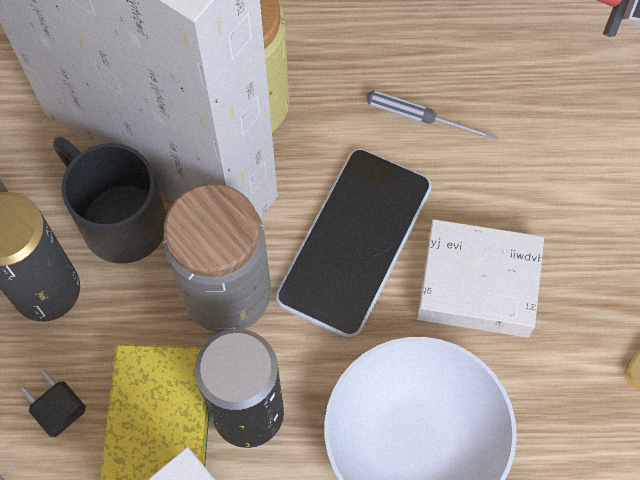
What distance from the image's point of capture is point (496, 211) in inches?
35.60

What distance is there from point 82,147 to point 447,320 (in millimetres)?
326

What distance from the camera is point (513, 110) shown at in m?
0.94

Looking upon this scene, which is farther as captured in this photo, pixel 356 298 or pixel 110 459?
pixel 356 298

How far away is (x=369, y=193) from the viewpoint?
2.956 feet

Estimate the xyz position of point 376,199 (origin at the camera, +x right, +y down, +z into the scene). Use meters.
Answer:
(0.045, -0.032, 0.899)

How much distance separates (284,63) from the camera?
85.7 cm

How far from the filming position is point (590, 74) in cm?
94.9

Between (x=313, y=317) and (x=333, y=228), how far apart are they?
0.07m

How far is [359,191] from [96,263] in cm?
21.4

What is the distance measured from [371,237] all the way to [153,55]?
0.28 metres

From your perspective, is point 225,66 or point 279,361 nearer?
point 225,66

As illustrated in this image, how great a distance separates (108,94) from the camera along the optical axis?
0.78 m

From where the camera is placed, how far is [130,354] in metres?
0.83

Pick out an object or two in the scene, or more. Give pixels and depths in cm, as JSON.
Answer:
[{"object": "phone", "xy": [353, 243], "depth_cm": 88.6}, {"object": "can", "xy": [34, 262], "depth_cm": 76.7}]

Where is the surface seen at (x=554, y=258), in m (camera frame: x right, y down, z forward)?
(0.183, 0.014, 0.890)

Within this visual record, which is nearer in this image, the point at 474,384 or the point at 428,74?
the point at 474,384

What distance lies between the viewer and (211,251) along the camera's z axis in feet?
2.44
